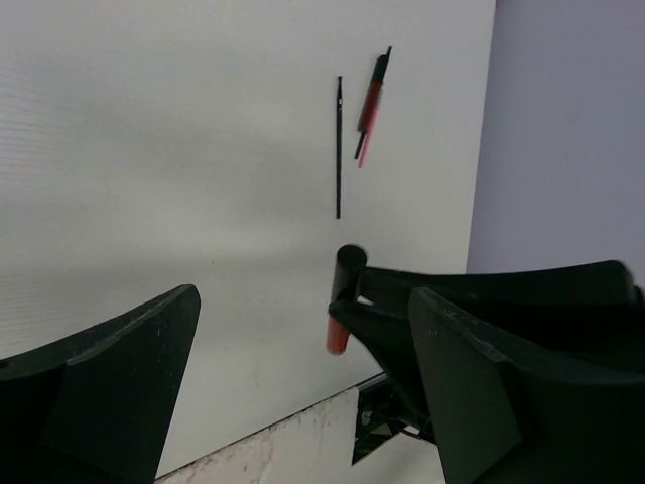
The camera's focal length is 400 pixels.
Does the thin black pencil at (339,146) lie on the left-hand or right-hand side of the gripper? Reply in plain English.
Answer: Right, as far as I can tell.
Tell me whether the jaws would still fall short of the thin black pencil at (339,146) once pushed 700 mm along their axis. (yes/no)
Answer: no
